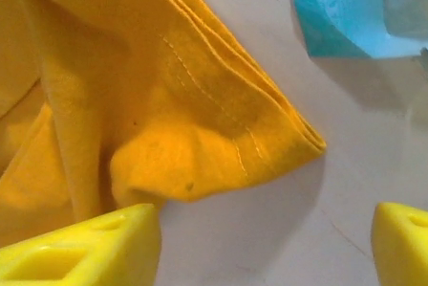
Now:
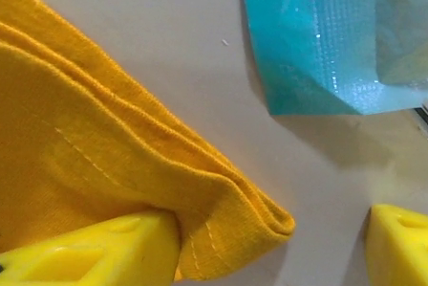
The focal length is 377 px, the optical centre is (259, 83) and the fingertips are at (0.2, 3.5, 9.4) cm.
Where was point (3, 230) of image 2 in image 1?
[137, 120]
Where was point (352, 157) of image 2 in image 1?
[373, 101]
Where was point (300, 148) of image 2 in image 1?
[333, 88]
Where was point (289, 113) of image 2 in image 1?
[322, 55]
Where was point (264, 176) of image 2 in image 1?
[304, 105]
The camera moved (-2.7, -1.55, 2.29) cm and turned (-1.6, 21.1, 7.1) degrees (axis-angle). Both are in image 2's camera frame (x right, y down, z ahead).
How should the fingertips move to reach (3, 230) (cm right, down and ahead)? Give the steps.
Match in image 1: (137, 120)
Lens distortion: small
Without the rotation = (137, 120) rotated by (1.6, -21.1, -7.1) degrees = (-39, 144)
Shift in y = 144 − 230 = -86 px
Pixels from centre = 144 − 83 = 61 px
Depth = (focal length × move down − pixels from centre × move ahead) / shift = (377 × (-1.55) − 61 × 2.29) / (-86) = (-584.35 − 139.69) / (-86) = -724.04 / (-86) = 8.4 cm
Right of the camera = (x − centre x) × depth / focal length = (3 − 259) × 8.4 / 377 = -5.7 cm
Down from the camera = (y − centre y) × depth / focal length = (230 − 83) × 8.4 / 377 = 3.3 cm
Offset = (right, down, depth) − fingertips = (-5.7, 3.3, 8.4) − (0.2, 3.5, 9.4) = (-5.9, -0.2, -1.0) cm
Would the fingertips close on that exact spot? no
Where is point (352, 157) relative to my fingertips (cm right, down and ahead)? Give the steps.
Match in image 1: (373, 101)
Lens distortion: small
Without the rotation = (373, 101) rotated by (1.6, -21.1, -7.1) degrees = (232, 85)
Shift in x = 232 − 352 = -120 px
Pixels from centre = 232 − 259 = -27 px
Depth = (focal length × move right − pixels from centre × move ahead) / shift = (377 × (-2.7) − (-27) × 2.29) / (-120) = (-1017.9 − (-61.83)) / (-120) = -956.07 / (-120) = 8.0 cm
Right of the camera = (x − centre x) × depth / focal length = (352 − 259) × 8.0 / 377 = 2.0 cm
Down from the camera = (y − centre y) × depth / focal length = (157 − 83) × 8.0 / 377 = 1.6 cm
Offset = (right, down, depth) − fingertips = (2.0, 1.6, 8.0) − (0.2, 3.5, 9.4) = (1.8, -1.9, -1.4) cm
Would the fingertips close on that exact spot? no
